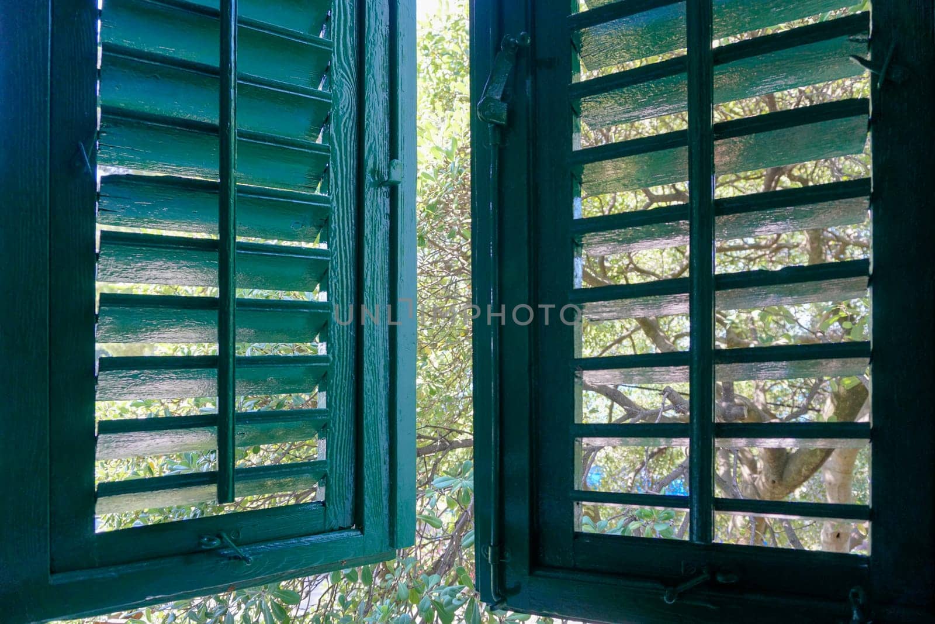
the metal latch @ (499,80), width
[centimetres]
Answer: Approx. 2.2 centimetres.
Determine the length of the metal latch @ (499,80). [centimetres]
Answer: Approx. 10.9 centimetres.
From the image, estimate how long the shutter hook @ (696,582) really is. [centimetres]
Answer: Approx. 7.5 centimetres.
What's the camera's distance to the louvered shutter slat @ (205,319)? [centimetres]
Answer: Approx. 113.0 centimetres.
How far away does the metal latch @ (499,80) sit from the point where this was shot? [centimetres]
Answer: Approx. 119.3 centimetres.
